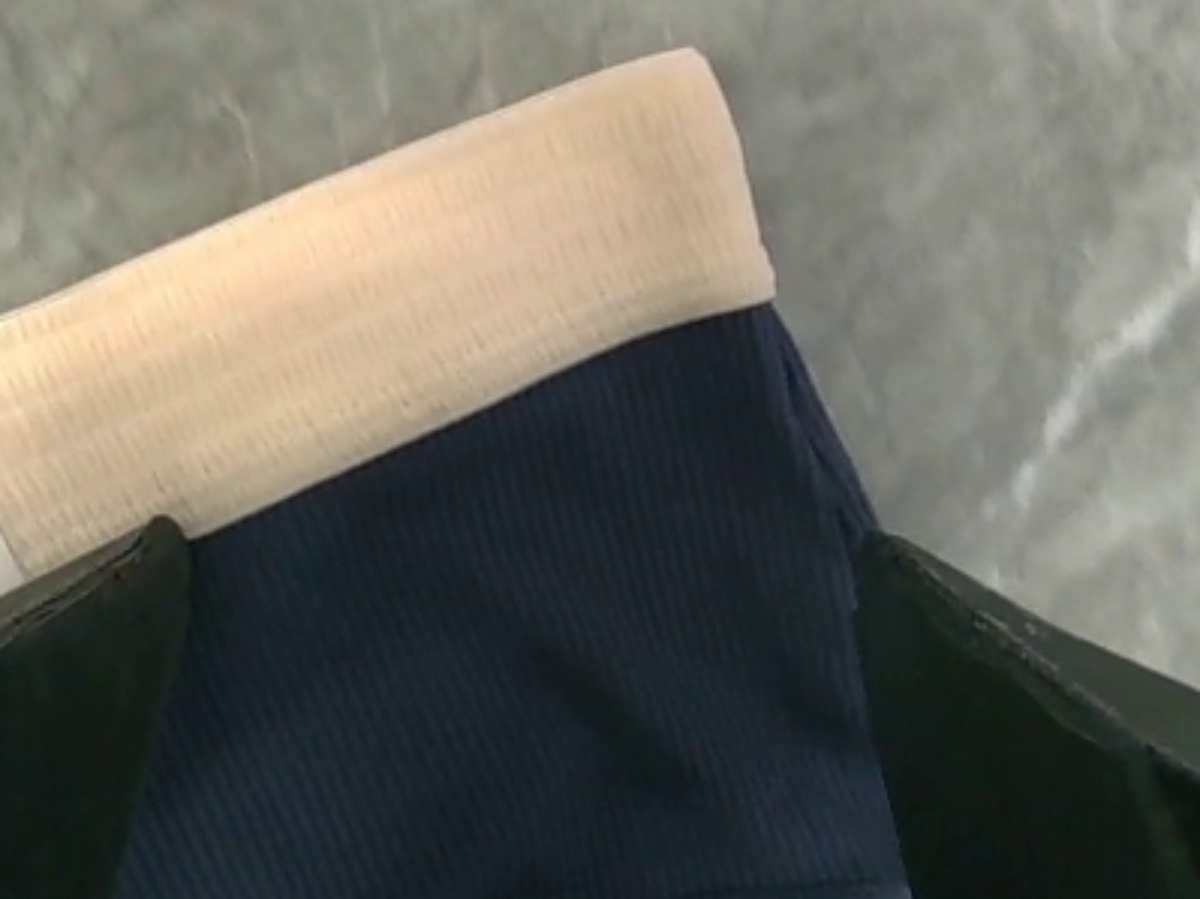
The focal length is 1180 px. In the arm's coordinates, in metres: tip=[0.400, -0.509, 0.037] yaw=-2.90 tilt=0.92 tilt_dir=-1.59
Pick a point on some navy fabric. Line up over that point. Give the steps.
Navy fabric: pixel (506, 614)
Going straight down, the gripper lands at: (495, 544)
Error right in the image ~ 0.002 m
Error up in the image ~ -0.009 m
Image right, in the arm's axes = (cos(yaw), sin(yaw)) = (cos(-2.90), sin(-2.90)) = (-0.971, -0.239)
Image up, in the arm's axes = (-sin(yaw), cos(yaw)) = (0.239, -0.971)
Move = error right * image right + error up * image up = 0.002 * (-0.971, -0.239) + (-0.009) * (0.239, -0.971) = (-0.004, 0.008) m
Target = tip + move = (0.400, -0.509) + (-0.004, 0.008) = (0.396, -0.501) m
Length of the move = sqrt((-0.004)**2 + 0.008**2) = 0.009 m
Lined up before moving (within 0.02 m)? 0.009 < 0.02, so yes
